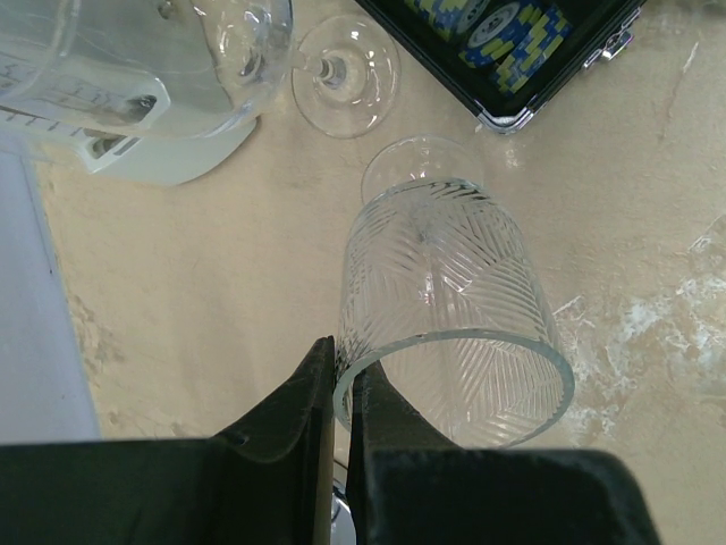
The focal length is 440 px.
Work out which of pixel 294,341 and pixel 583,101 is closer to the camera.
(1) pixel 583,101 (2) pixel 294,341
(1) pixel 583,101
I'd like the distance from the camera to pixel 45,410.
(1) 43 centimetres (2) 29 centimetres (3) 64 centimetres (4) 19 centimetres
(1) 43 centimetres
Please identify which of pixel 69,137 and pixel 532,44 is nearest the camera.
(1) pixel 532,44 (2) pixel 69,137
(1) pixel 532,44
For the log: distance between pixel 532,44 and pixel 45,410?
(1) 51 centimetres (2) 82 centimetres (3) 32 centimetres (4) 20 centimetres
(1) 51 centimetres
How far back from the lens is pixel 614,194?
(1) 15 centimetres (2) 37 centimetres (3) 9 centimetres (4) 23 centimetres
(4) 23 centimetres
